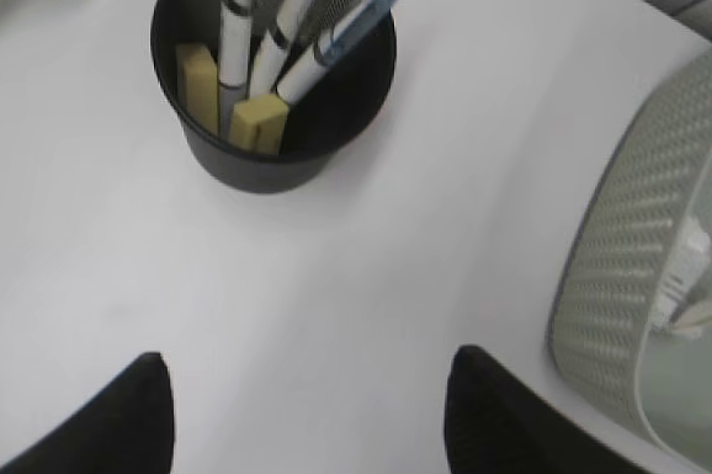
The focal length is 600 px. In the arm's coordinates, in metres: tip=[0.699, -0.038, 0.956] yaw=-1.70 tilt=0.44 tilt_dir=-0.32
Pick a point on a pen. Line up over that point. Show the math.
Pen: pixel (237, 91)
Going straight down, the gripper lands at: (275, 319)
Error right in the picture ≈ -0.018 m
Error up in the picture ≈ 0.098 m
Picture right, in the arm's axes = (cos(yaw), sin(yaw)) = (cos(-1.70), sin(-1.70)) = (-0.129, -0.992)
Picture up, in the arm's axes = (-sin(yaw), cos(yaw)) = (0.992, -0.129)
Move = error right * picture right + error up * picture up = -0.018 * (-0.129, -0.992) + 0.098 * (0.992, -0.129) = (0.100, 0.005) m
Target = tip + move = (0.699, -0.038) + (0.100, 0.005) = (0.799, -0.033) m
Length of the move = sqrt(0.100^2 + 0.005^2) = 0.100 m
Lined up already (within 0.02 m)? 0.100 >= 0.02, so no
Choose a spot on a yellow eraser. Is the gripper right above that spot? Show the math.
Yellow eraser: pixel (259, 122)
Going straight down, the gripper lands at: (275, 319)
Error right in the picture ≈ -0.008 m
Error up in the picture ≈ 0.086 m
Picture right, in the arm's axes = (cos(yaw), sin(yaw)) = (cos(-1.70), sin(-1.70)) = (-0.129, -0.992)
Picture up, in the arm's axes = (-sin(yaw), cos(yaw)) = (0.992, -0.129)
Move = error right * picture right + error up * picture up = -0.008 * (-0.129, -0.992) + 0.086 * (0.992, -0.129) = (0.086, -0.003) m
Target = tip + move = (0.699, -0.038) + (0.086, -0.003) = (0.785, -0.041) m
Length of the move = sqrt(0.086^2 + (-0.003)^2) = 0.086 m
Lined up (within 0.02 m)? 0.086 >= 0.02, so no
